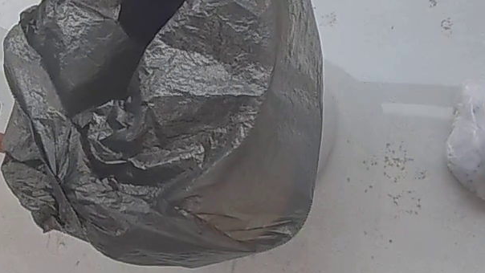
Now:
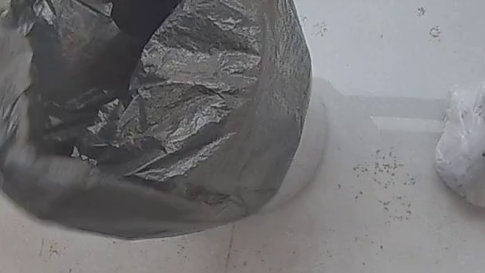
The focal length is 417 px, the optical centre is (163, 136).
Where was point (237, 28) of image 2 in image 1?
[251, 29]
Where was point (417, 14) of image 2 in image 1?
[428, 5]
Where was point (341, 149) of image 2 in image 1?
[350, 142]
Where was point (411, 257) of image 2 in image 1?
[420, 251]
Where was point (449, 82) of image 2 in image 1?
[459, 75]
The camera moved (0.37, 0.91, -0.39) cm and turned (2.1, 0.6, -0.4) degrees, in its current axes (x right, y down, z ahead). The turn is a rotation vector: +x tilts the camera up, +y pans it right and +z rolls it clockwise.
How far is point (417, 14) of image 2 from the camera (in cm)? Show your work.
Match in image 1: (428, 5)
Lens distortion: too large to triangulate
Depth ~ 38.7 cm
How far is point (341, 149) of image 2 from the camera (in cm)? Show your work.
Match in image 1: (350, 142)
Lens distortion: too large to triangulate
Depth ~ 41.3 cm
